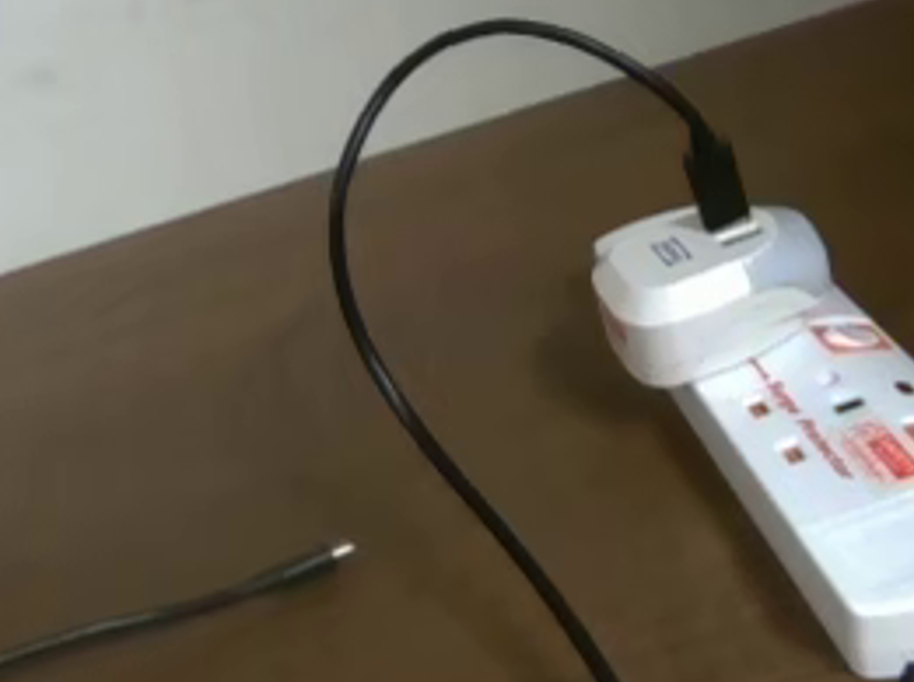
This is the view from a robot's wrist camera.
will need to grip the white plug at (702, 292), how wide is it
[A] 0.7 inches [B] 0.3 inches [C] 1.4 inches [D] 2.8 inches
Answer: D
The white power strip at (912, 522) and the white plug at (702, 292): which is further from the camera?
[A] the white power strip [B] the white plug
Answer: B
